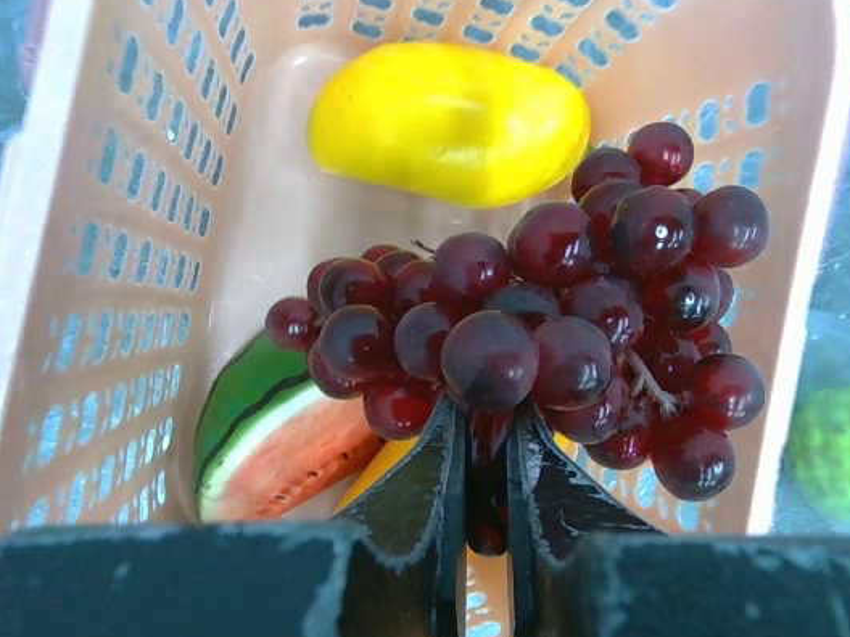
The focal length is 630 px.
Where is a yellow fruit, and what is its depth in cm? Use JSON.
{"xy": [458, 124], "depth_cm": 25.1}
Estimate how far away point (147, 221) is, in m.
0.18
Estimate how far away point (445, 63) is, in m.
0.25
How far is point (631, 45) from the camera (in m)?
0.24
